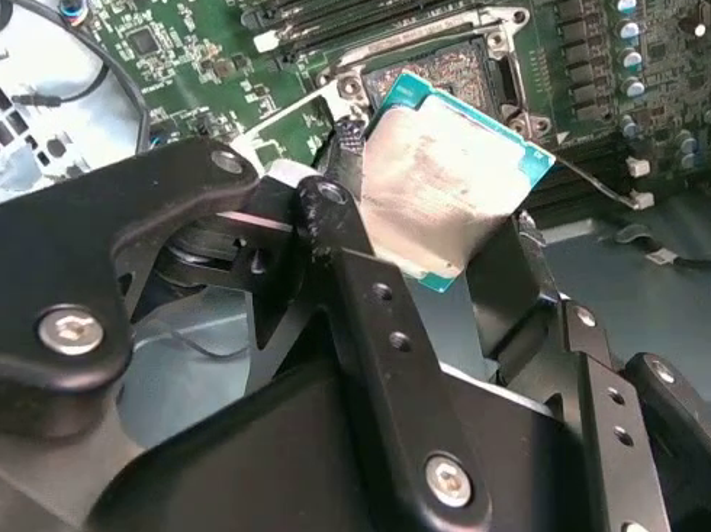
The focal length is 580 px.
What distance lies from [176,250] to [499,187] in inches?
3.13

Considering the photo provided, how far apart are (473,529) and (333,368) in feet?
0.091

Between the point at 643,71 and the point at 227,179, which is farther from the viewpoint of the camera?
the point at 643,71

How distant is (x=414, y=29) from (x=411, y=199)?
0.143 meters

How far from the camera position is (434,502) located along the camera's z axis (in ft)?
0.197

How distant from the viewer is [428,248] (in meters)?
0.154

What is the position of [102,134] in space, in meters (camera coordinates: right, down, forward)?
(-0.136, -0.071, 0.314)

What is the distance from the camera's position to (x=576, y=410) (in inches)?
3.55

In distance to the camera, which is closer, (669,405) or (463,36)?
(669,405)

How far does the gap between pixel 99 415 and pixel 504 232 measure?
0.108 m

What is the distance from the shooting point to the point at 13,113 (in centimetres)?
29.8

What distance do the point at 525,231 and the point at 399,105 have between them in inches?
1.81

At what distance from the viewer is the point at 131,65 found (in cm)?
27.7

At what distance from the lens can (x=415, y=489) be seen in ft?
0.197

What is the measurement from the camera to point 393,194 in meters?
0.144

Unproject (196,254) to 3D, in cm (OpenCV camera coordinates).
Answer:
(-2.8, -0.2, 10.4)

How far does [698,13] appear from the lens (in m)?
0.240

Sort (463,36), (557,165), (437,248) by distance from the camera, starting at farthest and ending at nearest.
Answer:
(557,165) > (463,36) > (437,248)

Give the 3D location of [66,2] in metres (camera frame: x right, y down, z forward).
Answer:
(-0.125, -0.114, 0.248)

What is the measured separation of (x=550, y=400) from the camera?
100mm

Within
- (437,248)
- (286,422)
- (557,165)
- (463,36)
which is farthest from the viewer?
(557,165)

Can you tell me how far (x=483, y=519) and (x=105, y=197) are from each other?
0.064 m

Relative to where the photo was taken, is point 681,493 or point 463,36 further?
point 463,36
